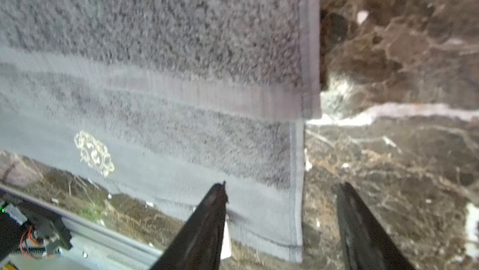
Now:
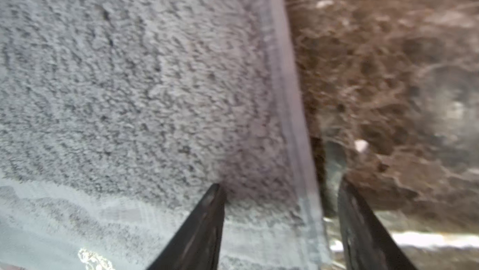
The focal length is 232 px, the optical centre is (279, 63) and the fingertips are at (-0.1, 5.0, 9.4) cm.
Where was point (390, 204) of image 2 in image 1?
[377, 76]
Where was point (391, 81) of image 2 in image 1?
out of view
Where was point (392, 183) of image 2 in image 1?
[382, 55]
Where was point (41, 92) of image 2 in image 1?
out of view
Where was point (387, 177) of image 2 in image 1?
[379, 49]
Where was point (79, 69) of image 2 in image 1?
out of view
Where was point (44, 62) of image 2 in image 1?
out of view
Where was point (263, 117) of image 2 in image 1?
out of view
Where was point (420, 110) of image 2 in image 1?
out of view
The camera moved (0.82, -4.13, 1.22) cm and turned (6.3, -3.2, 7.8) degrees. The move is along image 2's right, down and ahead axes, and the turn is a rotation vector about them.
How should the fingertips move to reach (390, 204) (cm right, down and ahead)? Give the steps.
Same point in image 1: (377, 76)
Lens distortion: small
Corrected for the turn = (377, 76) rotated by (-6.3, 3.2, -7.8) degrees = (396, 88)
Shift in y = 88 - 204 = -116 px
Pixels from centre = 88 - 63 = 25 px
Depth = (focal length * move down - pixels from centre * move ahead) / shift = (232 * (-4.13) - 25 * 1.22) / (-116) = (-958.16 - 30.5) / (-116) = -988.66 / (-116) = 8.5 cm
Right of the camera: about 4.1 cm
Down from the camera: about 4.8 cm
Offset = (right, down, depth) - fingertips = (4.1, 4.8, 8.5) - (-0.1, 5.0, 9.4) = (4.2, -0.2, -0.9) cm
Between the fingers? maybe
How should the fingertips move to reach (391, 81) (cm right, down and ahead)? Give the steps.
Same point in image 1: out of view, so can't triangulate
Depth: about 7.5 cm
Right of the camera = (x - centre x) * depth / focal length = (391 - 279) * 7.5 / 232 = 3.6 cm
Down from the camera = (y - centre y) * depth / focal length = (81 - 63) * 7.5 / 232 = 0.6 cm
Offset = (right, down, depth) - fingertips = (3.6, 0.6, 7.5) - (-0.1, 5.0, 9.4) = (3.7, -4.4, -1.9) cm
Between the fingers? no
